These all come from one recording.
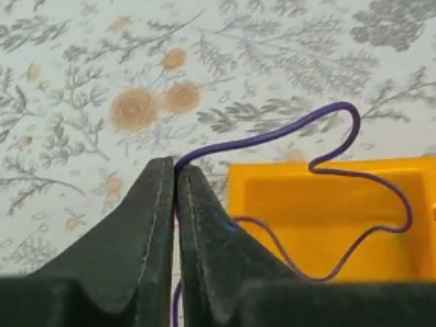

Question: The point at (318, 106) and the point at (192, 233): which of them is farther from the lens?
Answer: point at (318, 106)

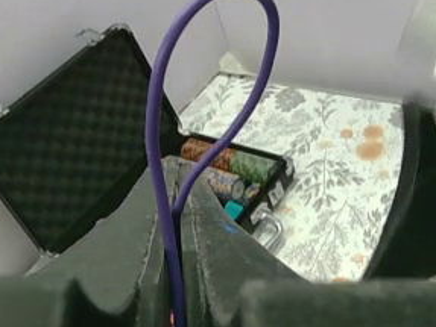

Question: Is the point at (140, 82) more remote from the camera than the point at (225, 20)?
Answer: no

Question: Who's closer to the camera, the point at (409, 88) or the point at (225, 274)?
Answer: point at (225, 274)

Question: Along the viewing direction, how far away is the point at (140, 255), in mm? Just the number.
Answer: 90

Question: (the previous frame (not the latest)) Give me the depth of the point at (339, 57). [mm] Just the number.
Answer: 466

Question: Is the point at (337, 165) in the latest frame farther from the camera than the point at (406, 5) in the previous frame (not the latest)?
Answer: yes

